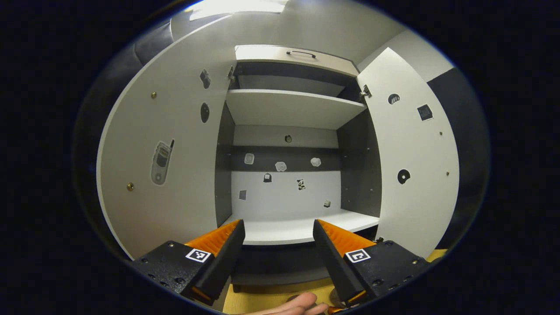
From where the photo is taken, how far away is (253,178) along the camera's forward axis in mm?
550

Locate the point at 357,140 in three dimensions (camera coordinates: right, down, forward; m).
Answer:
(0.297, -0.086, 0.468)

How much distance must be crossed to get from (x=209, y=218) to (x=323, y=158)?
515mm

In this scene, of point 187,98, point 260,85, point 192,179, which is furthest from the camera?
point 260,85

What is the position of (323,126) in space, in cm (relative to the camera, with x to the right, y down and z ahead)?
(20.2, -17.7, 59.5)

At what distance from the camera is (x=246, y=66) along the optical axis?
15.29 inches

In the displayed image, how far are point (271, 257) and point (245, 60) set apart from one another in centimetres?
81.4

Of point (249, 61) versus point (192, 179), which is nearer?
point (192, 179)

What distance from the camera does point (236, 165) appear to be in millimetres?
547

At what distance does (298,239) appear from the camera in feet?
0.901

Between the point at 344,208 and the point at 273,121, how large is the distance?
52.6cm

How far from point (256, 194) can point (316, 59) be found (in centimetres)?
65.9

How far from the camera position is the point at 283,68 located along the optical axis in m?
0.408

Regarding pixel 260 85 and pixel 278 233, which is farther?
pixel 260 85

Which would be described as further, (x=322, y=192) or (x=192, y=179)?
(x=322, y=192)

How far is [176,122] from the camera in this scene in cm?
13.0

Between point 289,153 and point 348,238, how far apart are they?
1.655 ft

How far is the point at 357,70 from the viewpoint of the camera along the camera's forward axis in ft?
1.304

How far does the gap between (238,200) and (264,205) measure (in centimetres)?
11.1

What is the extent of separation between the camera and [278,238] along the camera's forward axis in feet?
0.941

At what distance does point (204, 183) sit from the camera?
22.9 cm

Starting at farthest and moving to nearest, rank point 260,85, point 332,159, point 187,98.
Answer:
point 332,159 > point 260,85 > point 187,98

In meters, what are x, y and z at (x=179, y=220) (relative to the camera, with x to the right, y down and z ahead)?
(-0.127, 0.086, 0.127)
